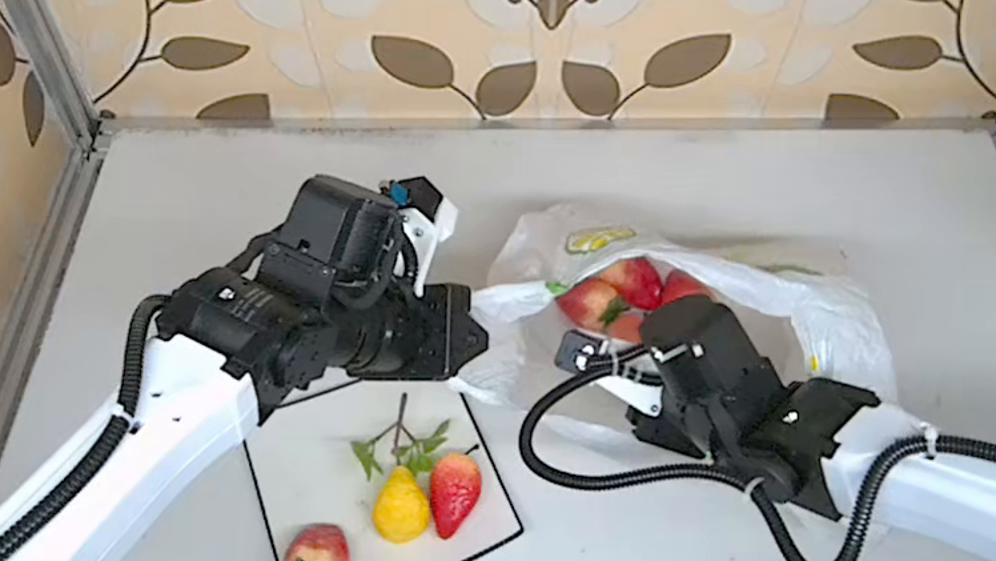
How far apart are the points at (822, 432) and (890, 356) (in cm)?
18.6
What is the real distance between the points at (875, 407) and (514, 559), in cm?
38.7
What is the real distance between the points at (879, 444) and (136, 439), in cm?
42.1
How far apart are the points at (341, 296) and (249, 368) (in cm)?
10.9
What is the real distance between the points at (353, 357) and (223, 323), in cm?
11.9
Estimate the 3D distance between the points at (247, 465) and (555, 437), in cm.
31.3
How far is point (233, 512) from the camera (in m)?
0.906
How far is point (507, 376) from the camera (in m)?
0.801
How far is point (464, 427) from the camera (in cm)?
95.6
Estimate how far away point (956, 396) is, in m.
0.990
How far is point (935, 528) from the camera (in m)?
0.551
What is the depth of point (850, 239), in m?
1.119
